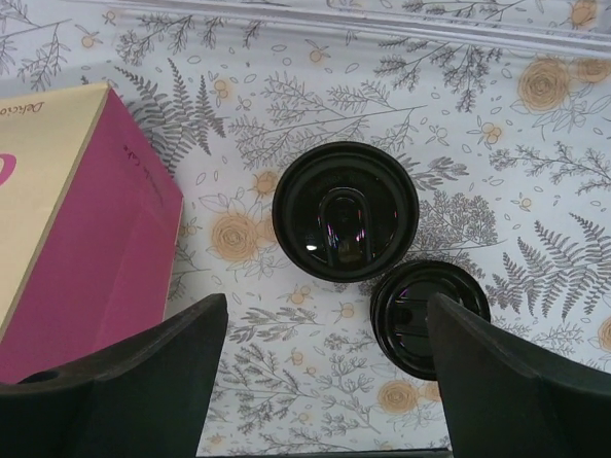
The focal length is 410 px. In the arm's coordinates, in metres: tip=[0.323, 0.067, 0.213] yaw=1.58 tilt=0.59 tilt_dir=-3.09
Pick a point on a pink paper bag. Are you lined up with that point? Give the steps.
Pink paper bag: pixel (90, 200)
Spot straight below the gripper: (332, 237)
Gap right in the image ~ -0.130 m
Gap up in the image ~ 0.026 m
Image right, in the arm's axes = (cos(yaw), sin(yaw)) = (cos(1.58), sin(1.58)) = (-0.009, 1.000)
Image up, in the arm's axes = (-sin(yaw), cos(yaw)) = (-1.000, -0.009)
Move = gap right * image right + gap up * image up = -0.130 * (-0.009, 1.000) + 0.026 * (-1.000, -0.009) = (-0.025, -0.130) m
New position = tip + move = (0.323, 0.067) + (-0.025, -0.130) = (0.298, -0.063) m
Distance to move = sqrt((-0.025)**2 + (-0.130)**2) = 0.132 m
Lined up (within 0.02 m)? 0.132 >= 0.02, so no
